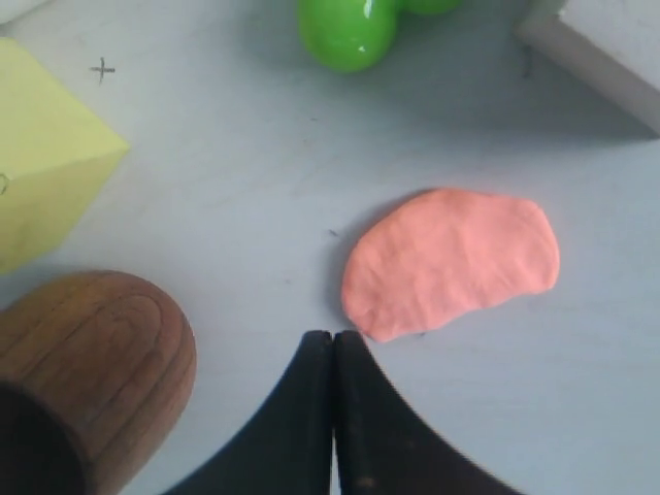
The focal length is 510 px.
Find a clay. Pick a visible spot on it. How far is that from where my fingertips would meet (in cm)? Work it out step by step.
Where the fingertips would meet: pixel (335, 370), depth ≈ 12.0 cm
Clay: pixel (457, 252), depth ≈ 17.4 cm
Ahead = object depth - fingertip depth = 17.4 - 12.0 = 5.4 cm
Right of the fingertips ≈ 4.3 cm
Down from the fingertips ≈ -2.5 cm
Straight-line distance = √(ahead² + right² + down²) = √(5.4² + 4.3² + (-2.5)²) = 7.3 cm
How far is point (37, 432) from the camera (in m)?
0.143
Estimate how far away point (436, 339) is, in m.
0.199
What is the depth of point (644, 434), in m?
0.194
